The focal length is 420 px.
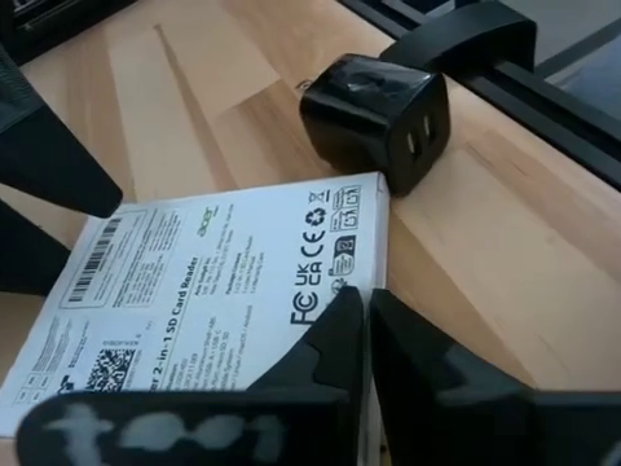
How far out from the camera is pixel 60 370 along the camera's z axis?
133 mm

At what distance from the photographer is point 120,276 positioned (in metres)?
0.147

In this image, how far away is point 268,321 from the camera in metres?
0.118

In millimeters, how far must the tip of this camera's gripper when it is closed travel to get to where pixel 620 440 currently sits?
74

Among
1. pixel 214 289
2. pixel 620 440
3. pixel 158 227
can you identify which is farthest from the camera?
pixel 158 227

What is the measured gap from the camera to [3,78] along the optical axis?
13.3 cm

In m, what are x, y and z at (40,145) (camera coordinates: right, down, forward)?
(-0.082, -0.027, 0.131)

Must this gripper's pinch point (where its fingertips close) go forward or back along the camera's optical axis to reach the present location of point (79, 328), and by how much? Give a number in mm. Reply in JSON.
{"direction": "forward", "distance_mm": 32}

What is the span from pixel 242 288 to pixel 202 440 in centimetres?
9.2

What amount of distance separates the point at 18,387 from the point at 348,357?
121mm

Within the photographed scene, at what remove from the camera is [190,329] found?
126 mm

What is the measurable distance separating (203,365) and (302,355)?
0.190 ft

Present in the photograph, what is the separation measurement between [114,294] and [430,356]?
11.4 cm

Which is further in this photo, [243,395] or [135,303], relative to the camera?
[135,303]

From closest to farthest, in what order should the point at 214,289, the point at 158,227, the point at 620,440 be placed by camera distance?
the point at 620,440 → the point at 214,289 → the point at 158,227

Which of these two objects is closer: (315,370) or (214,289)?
(315,370)

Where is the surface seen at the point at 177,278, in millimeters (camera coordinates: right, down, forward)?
(-43, 15, 138)

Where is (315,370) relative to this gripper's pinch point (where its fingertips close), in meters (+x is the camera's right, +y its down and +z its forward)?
(-0.015, 0.001, -0.043)

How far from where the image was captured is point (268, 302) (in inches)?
4.76

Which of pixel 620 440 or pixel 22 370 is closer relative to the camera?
pixel 620 440

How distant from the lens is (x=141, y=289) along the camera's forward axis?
0.141 m

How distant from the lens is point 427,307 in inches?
4.52

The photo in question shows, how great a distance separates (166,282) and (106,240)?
0.039 meters

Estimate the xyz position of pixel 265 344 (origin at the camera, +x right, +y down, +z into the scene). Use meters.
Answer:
(-0.012, 0.030, 0.114)

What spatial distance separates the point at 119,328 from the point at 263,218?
5.7cm

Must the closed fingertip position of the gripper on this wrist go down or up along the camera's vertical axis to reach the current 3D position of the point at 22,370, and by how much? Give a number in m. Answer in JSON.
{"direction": "down", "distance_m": 0.024}

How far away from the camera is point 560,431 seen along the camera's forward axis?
0.035 metres
